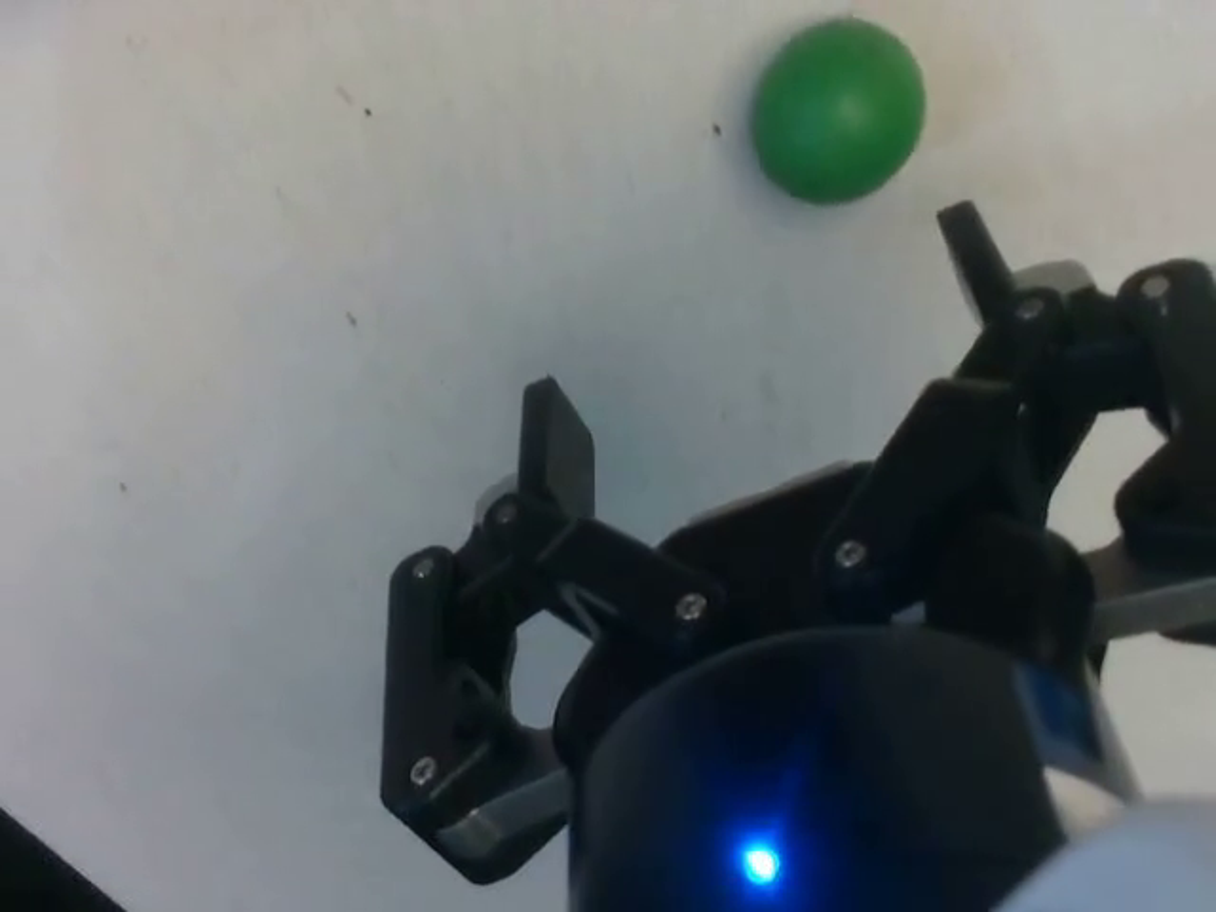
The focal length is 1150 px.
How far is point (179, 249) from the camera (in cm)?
35.2
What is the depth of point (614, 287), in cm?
35.2
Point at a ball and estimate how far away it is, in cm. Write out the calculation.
Pixel: (836, 109)
Opposite edges: (772, 57), (902, 165)
Span in pixels = √((902 − 772)² + (165 − 57)²) = 169 px
Actual span ≈ 4.2 cm
Depth = focal length × actual span / span in pixels = 1150 × 4.2 / 169 = 28.6 cm
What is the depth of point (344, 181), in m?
0.34
